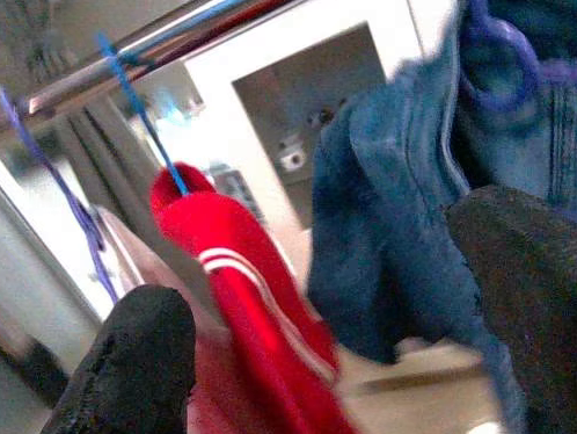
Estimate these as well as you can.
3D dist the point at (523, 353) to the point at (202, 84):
0.801 m.
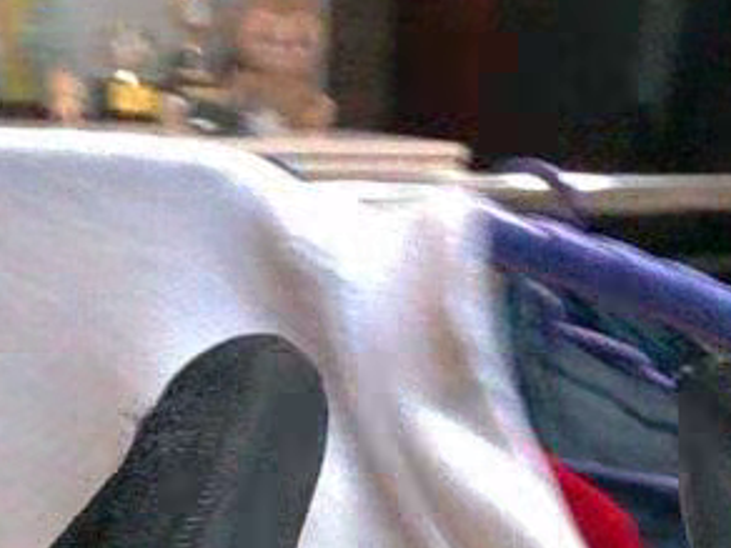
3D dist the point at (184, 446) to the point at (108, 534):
0.010 m.
